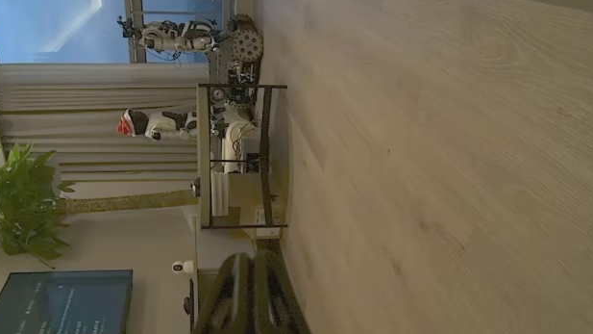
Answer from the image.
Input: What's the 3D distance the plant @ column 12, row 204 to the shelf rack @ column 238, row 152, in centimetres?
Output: 168 centimeters.
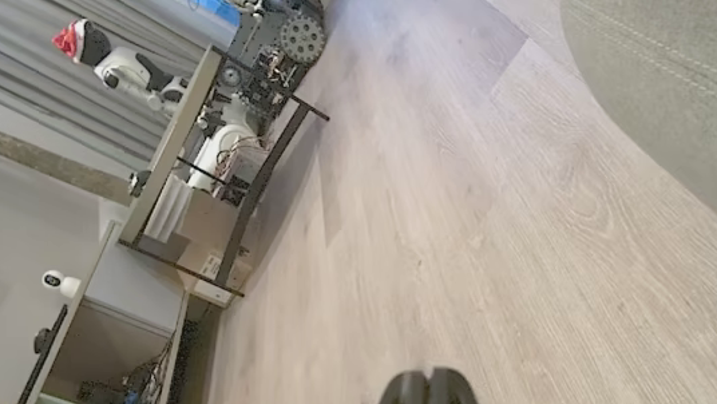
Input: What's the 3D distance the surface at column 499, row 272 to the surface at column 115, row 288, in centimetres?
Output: 170 centimeters.
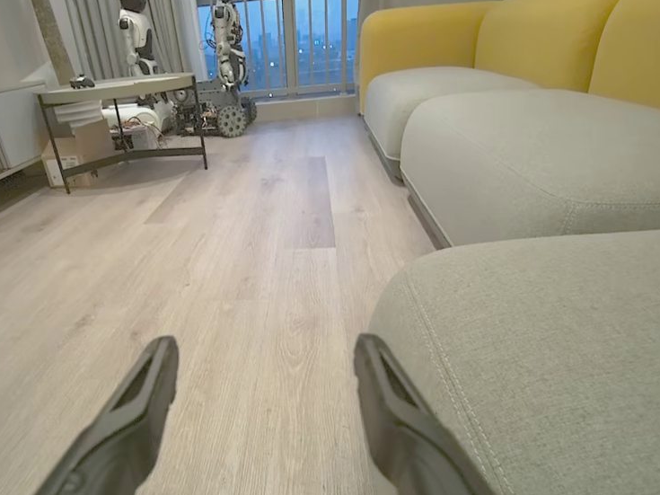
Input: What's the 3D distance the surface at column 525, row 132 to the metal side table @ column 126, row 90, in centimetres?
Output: 167 centimeters.
